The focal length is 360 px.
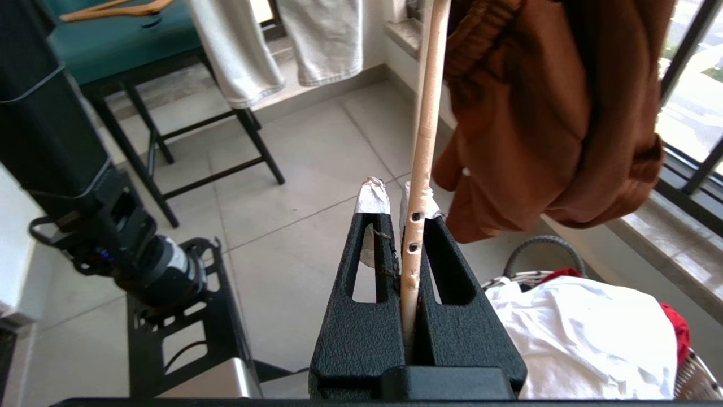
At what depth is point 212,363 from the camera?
0.490 metres

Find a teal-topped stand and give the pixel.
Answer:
[112,51]
